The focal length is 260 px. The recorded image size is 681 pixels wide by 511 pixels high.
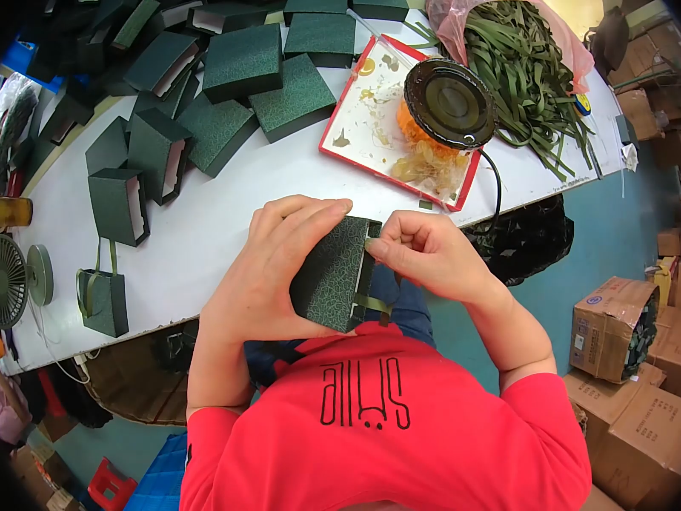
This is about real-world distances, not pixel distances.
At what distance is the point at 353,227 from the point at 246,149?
19.6 cm

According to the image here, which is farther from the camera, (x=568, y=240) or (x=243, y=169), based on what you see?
(x=568, y=240)

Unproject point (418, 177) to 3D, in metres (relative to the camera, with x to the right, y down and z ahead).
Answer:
(0.094, -0.094, 0.295)

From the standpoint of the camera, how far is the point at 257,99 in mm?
260

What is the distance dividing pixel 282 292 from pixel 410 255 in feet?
0.352

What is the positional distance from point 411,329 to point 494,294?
0.242m

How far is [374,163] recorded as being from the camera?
30.5 cm

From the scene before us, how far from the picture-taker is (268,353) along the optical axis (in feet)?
1.391

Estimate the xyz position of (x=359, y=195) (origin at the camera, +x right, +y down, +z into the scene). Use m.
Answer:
(0.023, -0.073, 0.311)

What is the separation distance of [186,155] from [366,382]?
1.059 feet

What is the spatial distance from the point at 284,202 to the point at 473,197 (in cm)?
25.5

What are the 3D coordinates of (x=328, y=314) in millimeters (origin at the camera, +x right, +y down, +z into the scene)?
(-10, 48, 211)

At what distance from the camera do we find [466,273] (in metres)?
0.206

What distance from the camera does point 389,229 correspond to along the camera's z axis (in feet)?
0.749

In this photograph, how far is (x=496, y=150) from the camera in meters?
0.320

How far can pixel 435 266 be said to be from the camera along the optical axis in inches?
8.15

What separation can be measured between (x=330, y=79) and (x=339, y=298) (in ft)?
0.936

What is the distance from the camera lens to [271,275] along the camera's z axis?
0.187m

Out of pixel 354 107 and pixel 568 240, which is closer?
pixel 354 107

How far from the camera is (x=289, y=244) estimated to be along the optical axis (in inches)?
6.96
